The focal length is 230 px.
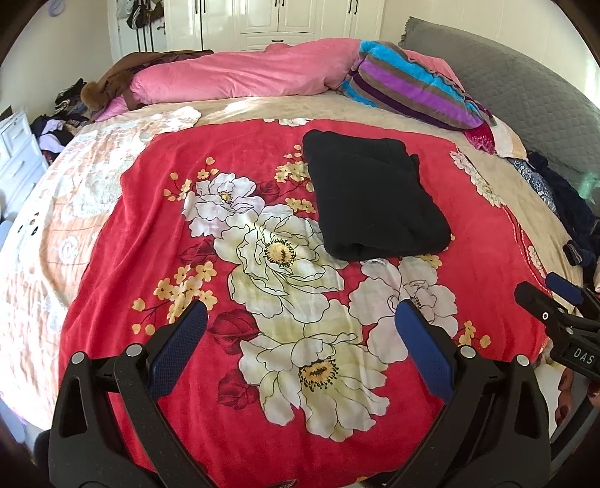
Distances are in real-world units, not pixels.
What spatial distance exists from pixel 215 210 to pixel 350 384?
300 millimetres

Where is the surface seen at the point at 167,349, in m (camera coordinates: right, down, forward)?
(-0.049, 0.040, 0.068)

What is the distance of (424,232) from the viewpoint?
27.5 cm

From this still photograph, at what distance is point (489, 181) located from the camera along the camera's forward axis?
0.487 m

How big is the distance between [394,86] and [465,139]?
36.4 centimetres

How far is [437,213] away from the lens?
29.1 centimetres

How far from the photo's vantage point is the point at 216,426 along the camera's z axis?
0.159 m

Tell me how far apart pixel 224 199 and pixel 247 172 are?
76mm

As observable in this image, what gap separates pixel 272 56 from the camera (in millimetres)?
660

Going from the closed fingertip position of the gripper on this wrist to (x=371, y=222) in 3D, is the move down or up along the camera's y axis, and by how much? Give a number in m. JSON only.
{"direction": "up", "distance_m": 0.056}

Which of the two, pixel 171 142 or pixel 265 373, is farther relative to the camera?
pixel 171 142

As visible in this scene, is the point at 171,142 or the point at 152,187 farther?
the point at 171,142

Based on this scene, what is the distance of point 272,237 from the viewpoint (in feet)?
1.017

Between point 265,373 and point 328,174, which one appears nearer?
point 265,373

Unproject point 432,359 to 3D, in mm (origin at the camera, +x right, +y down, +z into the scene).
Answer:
(51, 46, 70)

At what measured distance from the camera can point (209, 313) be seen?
0.775 feet

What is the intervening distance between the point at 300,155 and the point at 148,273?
0.348 metres

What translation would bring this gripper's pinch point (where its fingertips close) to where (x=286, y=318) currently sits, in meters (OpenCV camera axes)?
(-0.014, 0.051, 0.111)

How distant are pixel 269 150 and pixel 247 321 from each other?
0.341m

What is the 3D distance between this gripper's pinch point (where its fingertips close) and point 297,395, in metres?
0.129

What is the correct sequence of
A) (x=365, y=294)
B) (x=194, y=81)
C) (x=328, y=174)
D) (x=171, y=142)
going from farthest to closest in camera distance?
(x=194, y=81) > (x=171, y=142) > (x=328, y=174) > (x=365, y=294)

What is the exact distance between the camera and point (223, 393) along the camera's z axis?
18.3cm

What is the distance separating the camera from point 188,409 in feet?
0.542

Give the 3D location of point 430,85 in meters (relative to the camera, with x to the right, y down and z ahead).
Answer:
(0.441, -0.519, 0.557)

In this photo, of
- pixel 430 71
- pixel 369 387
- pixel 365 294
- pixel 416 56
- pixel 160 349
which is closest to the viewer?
pixel 160 349

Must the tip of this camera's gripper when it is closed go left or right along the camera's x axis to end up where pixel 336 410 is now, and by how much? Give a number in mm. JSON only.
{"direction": "right", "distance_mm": 36}

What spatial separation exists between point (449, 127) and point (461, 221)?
0.585m
